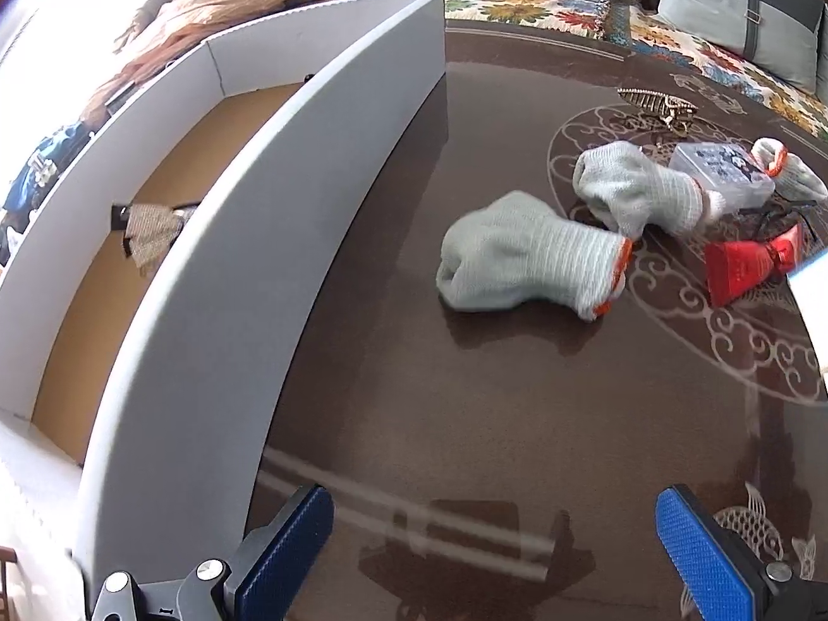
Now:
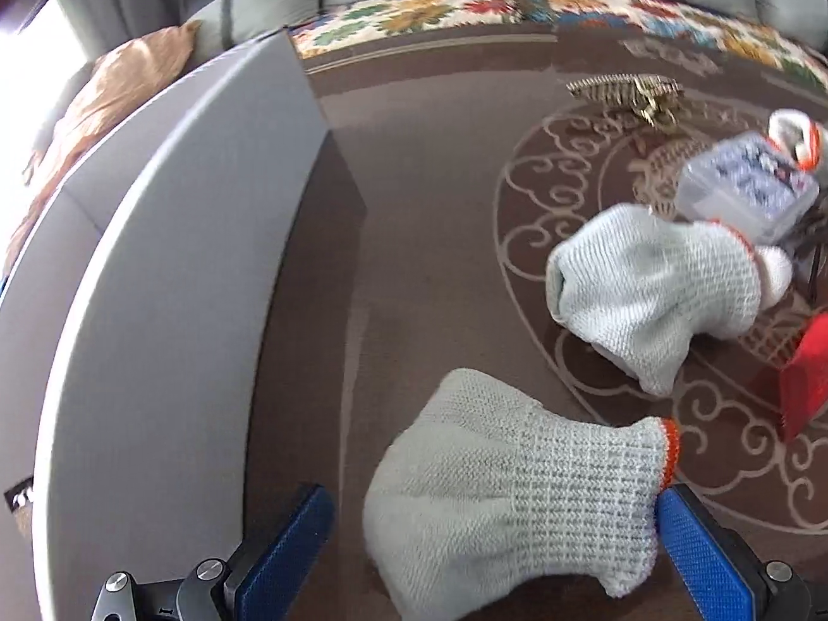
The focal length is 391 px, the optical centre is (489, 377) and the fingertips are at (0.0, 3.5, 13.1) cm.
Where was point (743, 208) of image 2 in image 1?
[706, 174]
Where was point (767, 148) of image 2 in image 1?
[743, 154]
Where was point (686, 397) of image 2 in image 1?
[646, 259]
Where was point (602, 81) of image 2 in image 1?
[642, 92]
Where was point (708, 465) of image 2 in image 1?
[654, 295]
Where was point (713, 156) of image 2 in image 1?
[697, 146]
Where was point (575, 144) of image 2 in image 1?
[612, 125]
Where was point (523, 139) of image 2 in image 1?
[579, 113]
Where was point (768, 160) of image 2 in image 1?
[739, 160]
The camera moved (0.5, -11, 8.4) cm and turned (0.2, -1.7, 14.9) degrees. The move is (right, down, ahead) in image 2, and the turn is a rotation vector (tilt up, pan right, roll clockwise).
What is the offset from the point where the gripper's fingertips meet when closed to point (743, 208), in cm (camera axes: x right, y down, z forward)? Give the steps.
In image 1: (706, 174)
Lens distortion: too large to triangulate
Depth by eye ≈ 14.5 cm
Right of the camera ≈ 12.2 cm
Down from the camera ≈ -8.1 cm
Offset = (right, down, depth) - fingertips = (12.2, -8.1, 14.5) - (0.0, 3.5, 13.1) = (12.2, -11.6, 1.4) cm
Between the fingers? no
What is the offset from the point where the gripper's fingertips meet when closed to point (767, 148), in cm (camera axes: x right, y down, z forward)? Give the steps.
In image 1: (743, 154)
Lens distortion: too large to triangulate
Depth by eye ≈ 16.1 cm
Right of the camera ≈ 16.9 cm
Down from the camera ≈ -13.9 cm
Offset = (right, down, depth) - fingertips = (16.9, -13.9, 16.1) - (0.0, 3.5, 13.1) = (16.9, -17.4, 3.0) cm
Between the fingers? no
